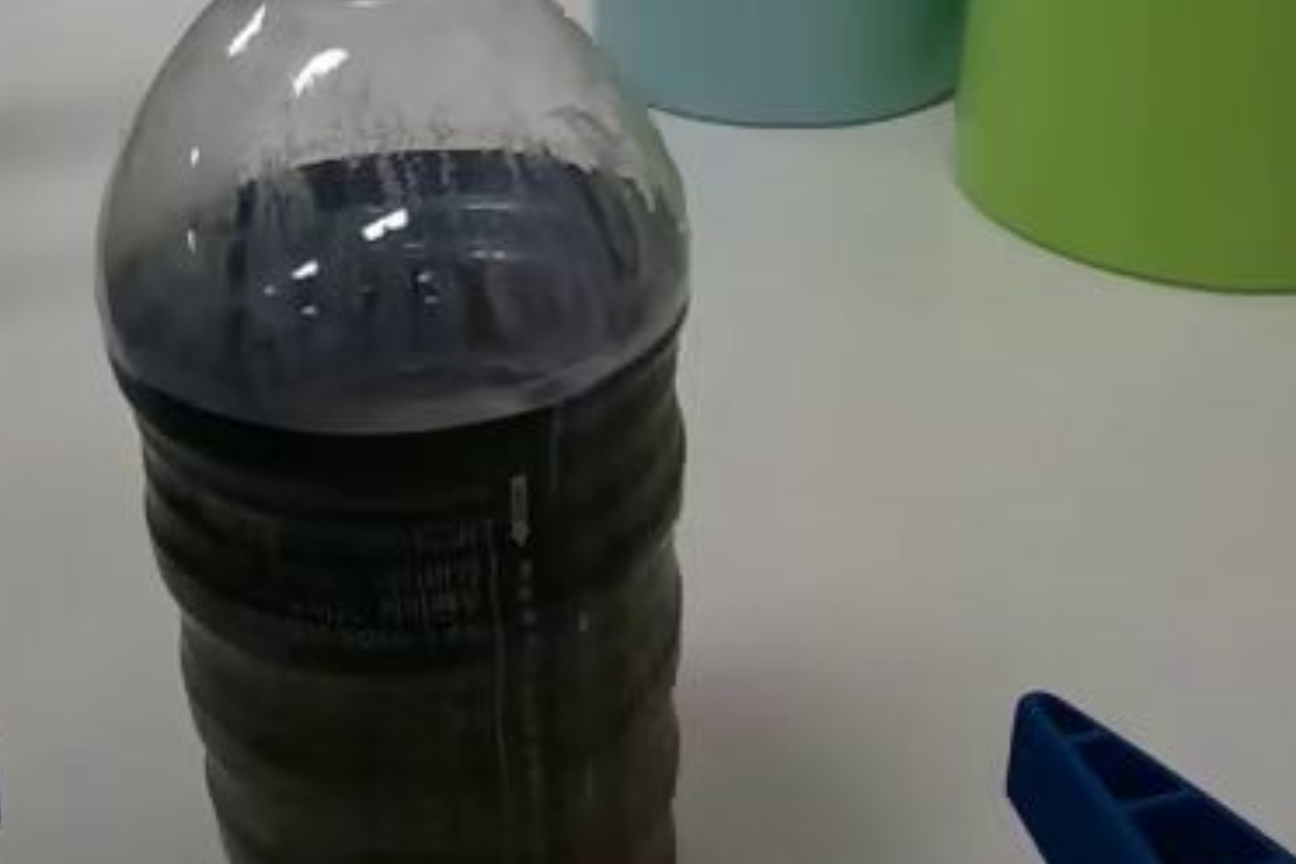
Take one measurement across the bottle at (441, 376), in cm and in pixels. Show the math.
Physical size ≈ 6.1 cm
Edge pixels: (116, 376), (674, 376)
Size in pixels = 674 − 116 = 558 px
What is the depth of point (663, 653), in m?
0.177
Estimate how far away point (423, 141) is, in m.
0.132
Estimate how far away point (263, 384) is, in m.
0.134
